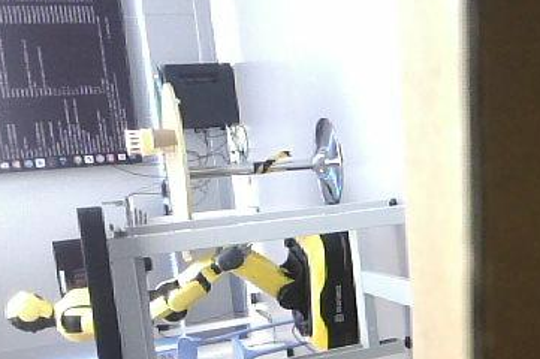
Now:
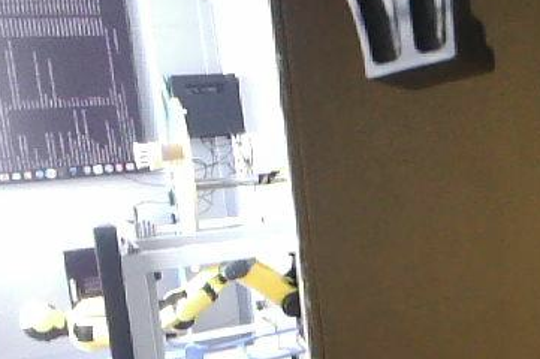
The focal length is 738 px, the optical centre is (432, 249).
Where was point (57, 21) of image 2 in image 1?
[47, 9]
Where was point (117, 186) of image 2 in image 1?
[108, 177]
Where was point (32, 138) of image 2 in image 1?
[21, 127]
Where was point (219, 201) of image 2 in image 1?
[213, 190]
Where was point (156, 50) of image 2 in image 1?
[148, 38]
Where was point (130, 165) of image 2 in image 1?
[122, 155]
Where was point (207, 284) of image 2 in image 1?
[200, 274]
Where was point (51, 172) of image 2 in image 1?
[40, 162]
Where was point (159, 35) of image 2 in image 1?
[152, 22]
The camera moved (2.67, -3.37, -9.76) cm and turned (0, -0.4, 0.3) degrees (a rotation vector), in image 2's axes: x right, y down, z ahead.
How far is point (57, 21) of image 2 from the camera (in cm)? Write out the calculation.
Match in image 1: (47, 9)
Lens distortion: too large to triangulate
Depth ≈ 450.5 cm
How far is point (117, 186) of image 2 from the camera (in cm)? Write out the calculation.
Match in image 1: (108, 177)
Lens distortion: small
Without the rotation = (108, 177) rotated by (0, 0.4, -0.3) degrees = (114, 179)
Shift in y = 179 - 186 = -7 px, too small to triangulate
Depth ≈ 458.8 cm
